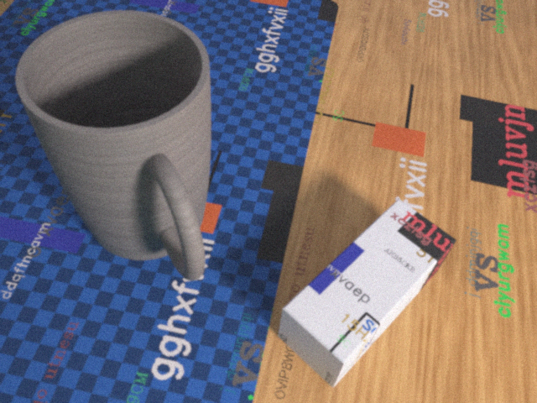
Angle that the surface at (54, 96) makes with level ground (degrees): 89°
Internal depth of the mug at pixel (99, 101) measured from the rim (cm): 11 cm
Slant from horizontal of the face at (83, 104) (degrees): 87°
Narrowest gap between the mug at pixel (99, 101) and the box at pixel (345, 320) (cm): 4 cm
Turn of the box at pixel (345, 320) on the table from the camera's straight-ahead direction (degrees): 40°
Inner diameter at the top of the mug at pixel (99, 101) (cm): 8 cm
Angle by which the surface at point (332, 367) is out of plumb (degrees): 0°
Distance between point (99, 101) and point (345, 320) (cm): 18 cm
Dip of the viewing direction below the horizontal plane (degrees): 53°
